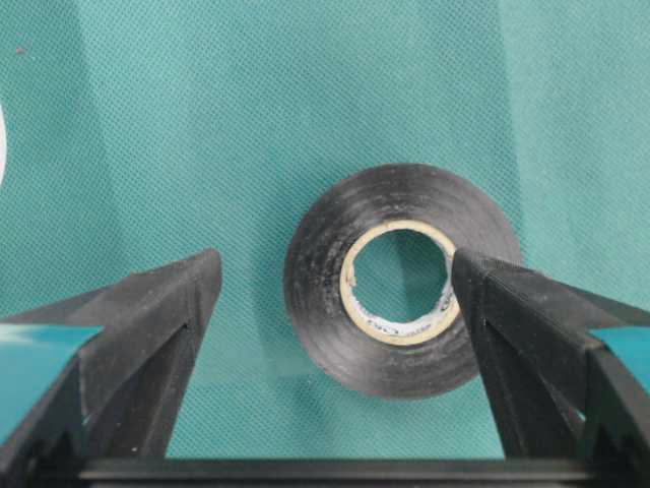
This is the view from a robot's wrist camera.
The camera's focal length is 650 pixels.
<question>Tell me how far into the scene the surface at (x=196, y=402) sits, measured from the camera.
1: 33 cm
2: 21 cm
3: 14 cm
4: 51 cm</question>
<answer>2: 21 cm</answer>
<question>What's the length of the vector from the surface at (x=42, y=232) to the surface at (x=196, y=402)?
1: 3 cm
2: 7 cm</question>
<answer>2: 7 cm</answer>
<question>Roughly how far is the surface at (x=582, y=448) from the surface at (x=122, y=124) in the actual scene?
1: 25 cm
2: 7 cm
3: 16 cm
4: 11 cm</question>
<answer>3: 16 cm</answer>
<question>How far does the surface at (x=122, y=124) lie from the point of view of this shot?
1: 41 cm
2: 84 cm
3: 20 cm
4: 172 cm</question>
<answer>3: 20 cm</answer>
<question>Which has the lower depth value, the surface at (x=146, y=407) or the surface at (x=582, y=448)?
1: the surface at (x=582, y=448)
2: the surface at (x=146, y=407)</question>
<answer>1: the surface at (x=582, y=448)</answer>
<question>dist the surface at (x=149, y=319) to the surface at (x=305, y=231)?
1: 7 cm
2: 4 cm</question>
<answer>1: 7 cm</answer>
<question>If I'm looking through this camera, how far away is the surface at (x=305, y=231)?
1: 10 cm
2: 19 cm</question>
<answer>2: 19 cm</answer>
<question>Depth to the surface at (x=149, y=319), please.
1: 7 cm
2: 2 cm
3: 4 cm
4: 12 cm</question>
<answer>4: 12 cm</answer>
